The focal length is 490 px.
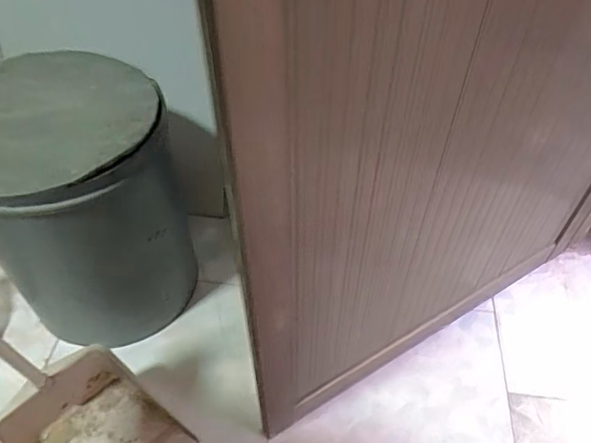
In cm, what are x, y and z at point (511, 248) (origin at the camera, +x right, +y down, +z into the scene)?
(47.0, 6.0, 105.9)

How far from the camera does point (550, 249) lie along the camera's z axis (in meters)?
1.20

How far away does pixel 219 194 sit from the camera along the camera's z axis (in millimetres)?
1230

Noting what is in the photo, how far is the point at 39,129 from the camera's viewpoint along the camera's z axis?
2.751 ft

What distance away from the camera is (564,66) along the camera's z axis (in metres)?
0.69

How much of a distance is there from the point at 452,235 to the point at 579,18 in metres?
0.36

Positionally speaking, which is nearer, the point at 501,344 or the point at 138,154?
the point at 138,154

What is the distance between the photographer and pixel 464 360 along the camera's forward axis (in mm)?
1068

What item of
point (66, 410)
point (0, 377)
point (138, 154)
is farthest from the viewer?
point (0, 377)

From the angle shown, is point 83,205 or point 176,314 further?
point 176,314

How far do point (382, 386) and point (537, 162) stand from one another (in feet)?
1.78

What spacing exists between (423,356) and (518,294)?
31.4cm

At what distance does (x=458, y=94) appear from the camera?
576 mm

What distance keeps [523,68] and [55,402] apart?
0.95 m

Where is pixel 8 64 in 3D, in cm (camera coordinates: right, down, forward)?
(-54.1, -29.4, 96.5)

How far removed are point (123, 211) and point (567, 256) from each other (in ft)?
3.62

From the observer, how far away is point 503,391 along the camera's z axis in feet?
3.36

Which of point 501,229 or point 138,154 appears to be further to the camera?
point 501,229

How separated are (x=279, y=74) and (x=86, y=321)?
29.44 inches

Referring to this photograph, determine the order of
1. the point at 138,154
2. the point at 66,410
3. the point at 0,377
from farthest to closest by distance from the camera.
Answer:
the point at 0,377, the point at 66,410, the point at 138,154

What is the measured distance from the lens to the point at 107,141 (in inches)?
32.05

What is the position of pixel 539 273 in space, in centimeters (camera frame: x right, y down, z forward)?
(62.9, 13.6, 124.5)

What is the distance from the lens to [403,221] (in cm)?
69.3
